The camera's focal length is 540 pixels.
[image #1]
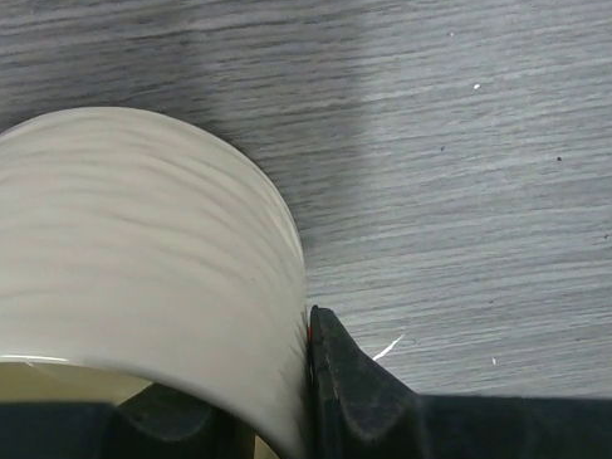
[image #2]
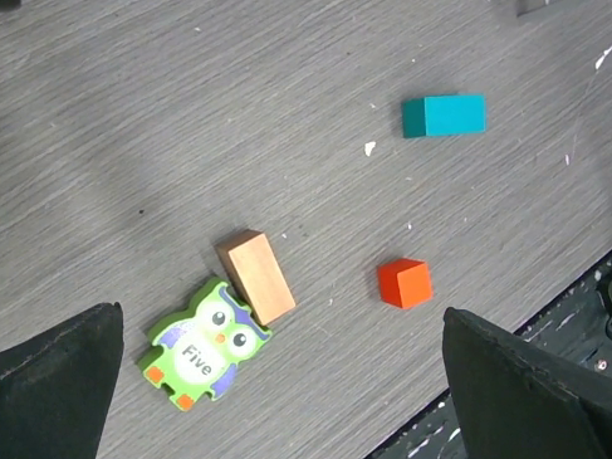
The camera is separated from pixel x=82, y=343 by 0.12 metres.
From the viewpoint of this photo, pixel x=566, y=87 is 0.44 metres away.
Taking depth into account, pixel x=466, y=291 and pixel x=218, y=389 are 0.20 metres apart.
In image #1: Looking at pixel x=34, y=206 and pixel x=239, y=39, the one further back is pixel x=239, y=39.
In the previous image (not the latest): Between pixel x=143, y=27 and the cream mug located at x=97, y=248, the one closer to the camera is the cream mug located at x=97, y=248.
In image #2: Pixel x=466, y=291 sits 0.41 metres from the camera.
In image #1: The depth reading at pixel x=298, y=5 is 0.13 metres.
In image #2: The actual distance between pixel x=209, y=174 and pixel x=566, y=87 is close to 0.30 metres.
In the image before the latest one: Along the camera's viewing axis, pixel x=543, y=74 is 0.14 metres out.
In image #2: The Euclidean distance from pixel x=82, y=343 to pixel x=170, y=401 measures 0.22 metres.
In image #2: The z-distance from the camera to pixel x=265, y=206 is 0.34 metres.
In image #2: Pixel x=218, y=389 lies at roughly 0.31 metres from the camera.
